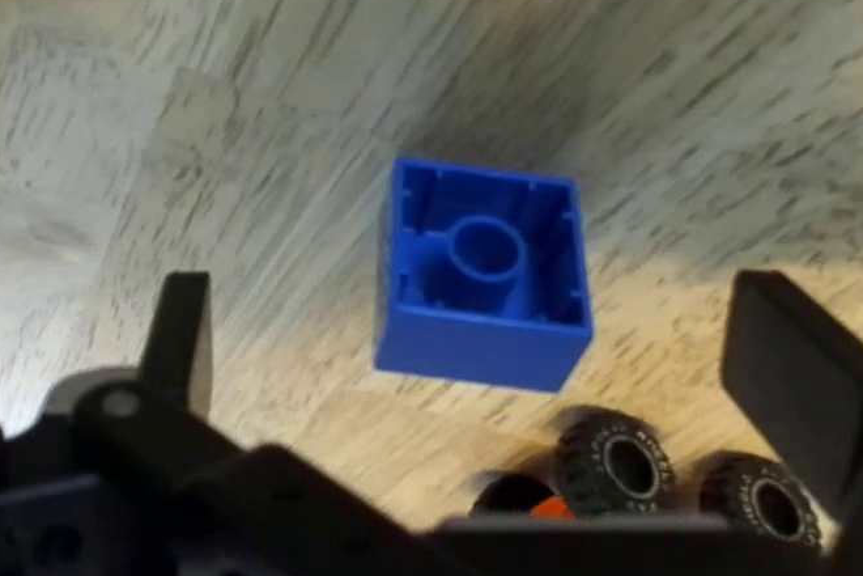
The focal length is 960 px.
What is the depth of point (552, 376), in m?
0.153
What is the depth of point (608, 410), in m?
0.227
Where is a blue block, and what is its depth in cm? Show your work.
Position in the image: (484, 350)
Edge pixels: (476, 383), (503, 171)
Size in the image = √((503 − 476)² + (383 − 171)²) = 214 px
Real size ≈ 3.5 cm
Distance from the camera = focal length × real size ÷ size in the image = 960 × 3.5 ÷ 214 = 15.7 cm
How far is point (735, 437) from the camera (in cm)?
23.0
